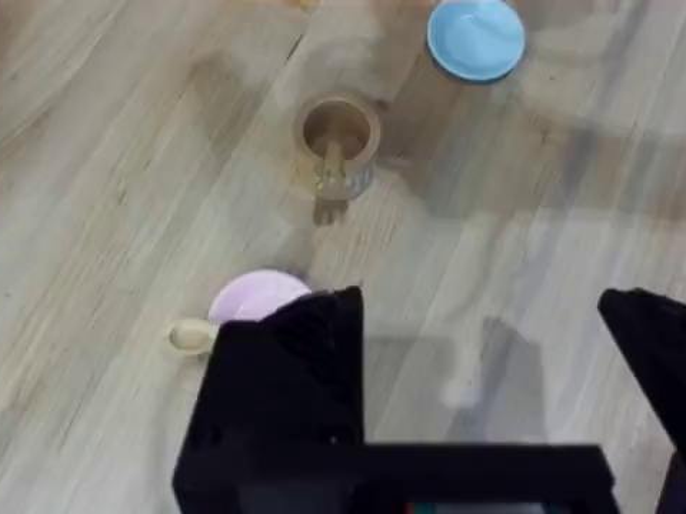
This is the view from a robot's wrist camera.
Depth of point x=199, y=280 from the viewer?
37 centimeters

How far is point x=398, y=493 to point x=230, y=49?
40 centimeters

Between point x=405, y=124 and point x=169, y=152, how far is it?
18 centimeters

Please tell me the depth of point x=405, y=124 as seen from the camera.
41 centimeters

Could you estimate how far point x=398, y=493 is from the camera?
9 centimeters

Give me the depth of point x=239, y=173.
39 centimeters

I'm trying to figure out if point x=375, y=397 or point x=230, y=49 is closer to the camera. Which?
point x=375, y=397

